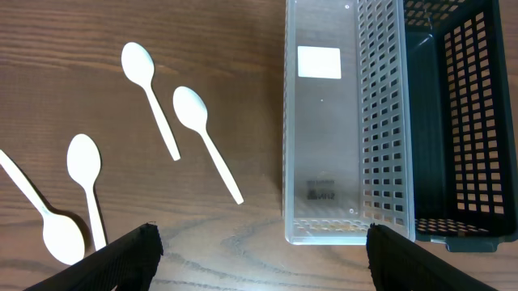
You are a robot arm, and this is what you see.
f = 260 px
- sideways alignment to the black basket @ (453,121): Right: 25.9 cm
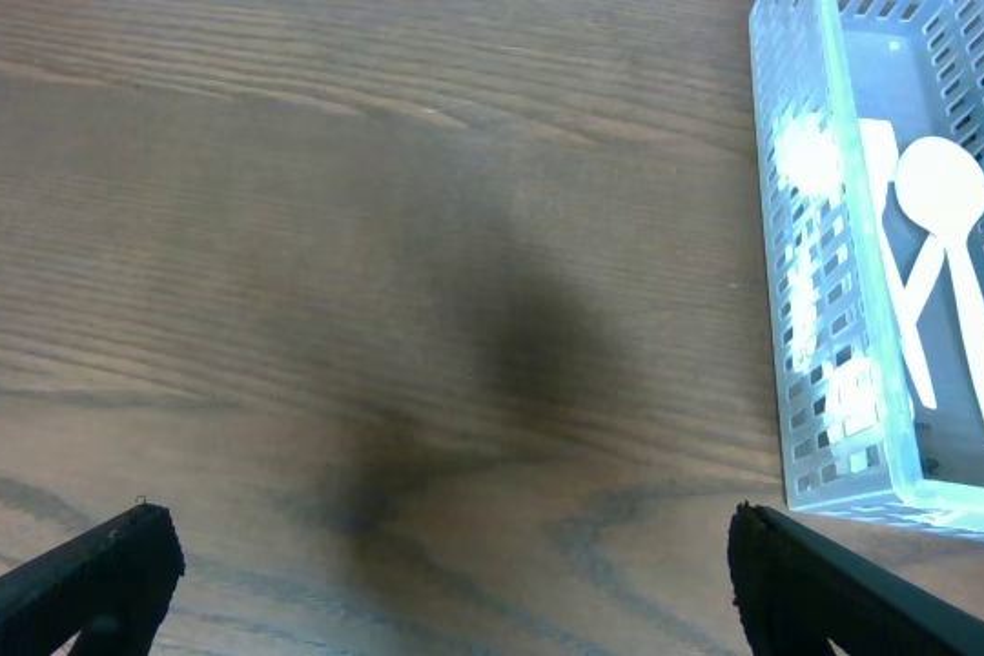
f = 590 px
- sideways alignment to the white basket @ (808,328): Right: 15.3 cm
